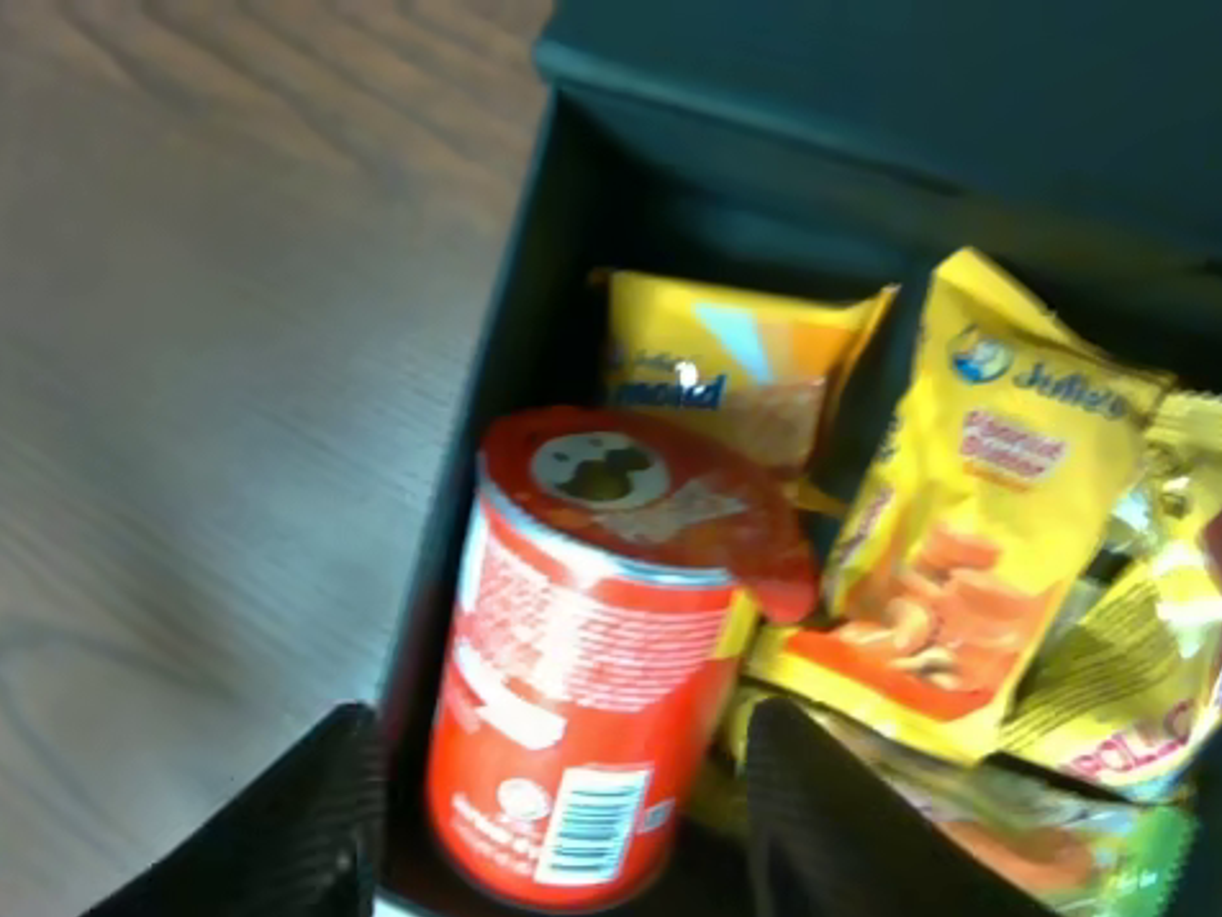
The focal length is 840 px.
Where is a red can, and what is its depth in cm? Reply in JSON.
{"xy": [589, 640], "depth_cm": 16.0}
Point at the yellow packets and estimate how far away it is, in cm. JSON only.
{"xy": [974, 538], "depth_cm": 18.9}
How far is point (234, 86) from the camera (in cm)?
25.7
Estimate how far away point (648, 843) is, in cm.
18.6
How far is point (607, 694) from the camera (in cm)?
16.4
